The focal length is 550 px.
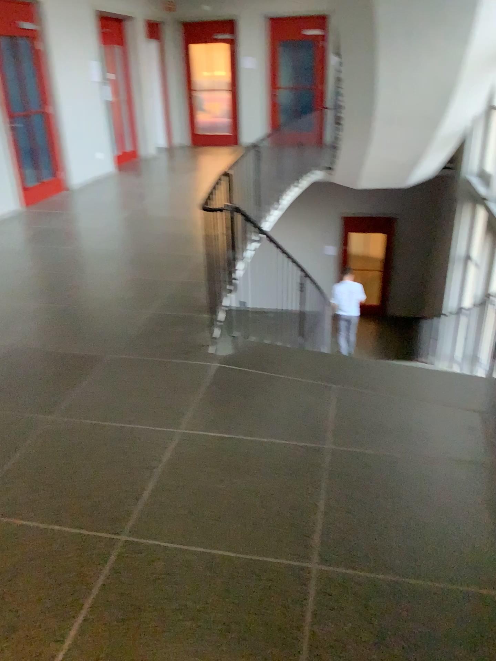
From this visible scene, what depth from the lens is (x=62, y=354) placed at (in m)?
3.43

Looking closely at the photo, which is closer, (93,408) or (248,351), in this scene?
(93,408)

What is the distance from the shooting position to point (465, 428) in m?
2.64

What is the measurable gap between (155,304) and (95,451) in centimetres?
173

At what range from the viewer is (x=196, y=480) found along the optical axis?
236cm

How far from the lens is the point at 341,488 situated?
228cm

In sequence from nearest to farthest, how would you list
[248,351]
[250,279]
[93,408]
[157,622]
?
1. [157,622]
2. [93,408]
3. [248,351]
4. [250,279]

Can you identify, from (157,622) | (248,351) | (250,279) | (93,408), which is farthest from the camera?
(250,279)

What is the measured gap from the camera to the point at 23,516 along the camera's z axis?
7.13 ft

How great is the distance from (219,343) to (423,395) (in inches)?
51.2

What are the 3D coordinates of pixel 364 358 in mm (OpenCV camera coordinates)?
(718, 218, 3365)

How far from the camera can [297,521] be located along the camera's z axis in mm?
2119

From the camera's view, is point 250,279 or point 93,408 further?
point 250,279

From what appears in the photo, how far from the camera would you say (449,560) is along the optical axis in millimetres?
1933

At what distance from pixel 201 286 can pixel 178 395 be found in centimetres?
155

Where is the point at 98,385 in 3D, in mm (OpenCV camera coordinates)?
(-834, 345, 3084)

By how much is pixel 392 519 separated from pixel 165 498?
907 millimetres

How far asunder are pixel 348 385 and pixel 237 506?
1.11m

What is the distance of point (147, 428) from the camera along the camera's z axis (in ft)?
8.86

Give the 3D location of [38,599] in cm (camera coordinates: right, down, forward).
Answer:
(-69, 92, 183)

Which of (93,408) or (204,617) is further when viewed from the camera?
(93,408)

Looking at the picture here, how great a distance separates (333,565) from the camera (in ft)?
6.31

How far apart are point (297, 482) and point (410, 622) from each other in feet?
2.36
